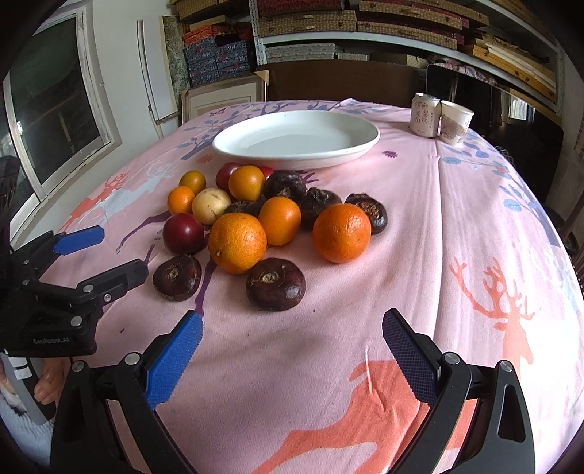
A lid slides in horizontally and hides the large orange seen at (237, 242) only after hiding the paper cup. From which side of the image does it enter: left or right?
right
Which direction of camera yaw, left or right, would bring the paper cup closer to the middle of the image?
right
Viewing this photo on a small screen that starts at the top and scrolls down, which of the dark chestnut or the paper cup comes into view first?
the paper cup
